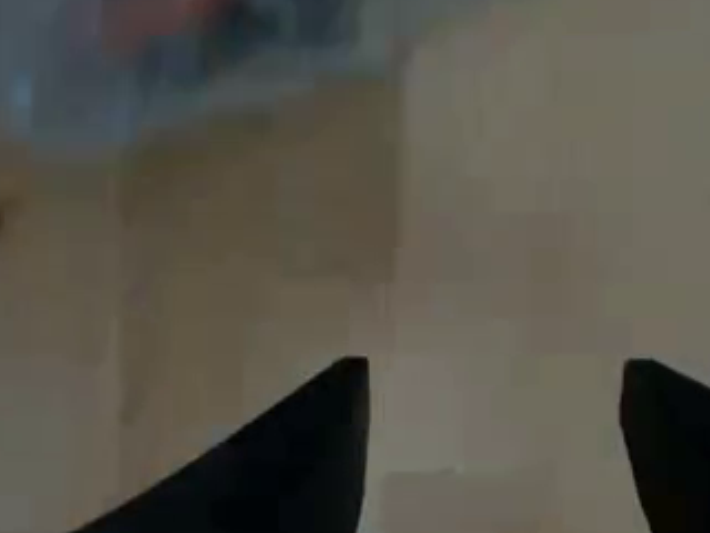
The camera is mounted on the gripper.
Report the depth value at the surface at x=242, y=23. A rough figure will do. approximately 220 millimeters
I want to know how far the surface at x=370, y=195 is from the camera. A rough figure will do. approximately 223 millimeters
So is the surface at x=25, y=410 further from the camera than 500 millimeters, would you say? no
From where this photo was taken, how far away is the surface at x=36, y=496? A rough figure will do. approximately 232 millimeters
Any idea how far the surface at x=25, y=410 is from the surface at x=36, y=496? A rough figure will do. approximately 27 millimeters
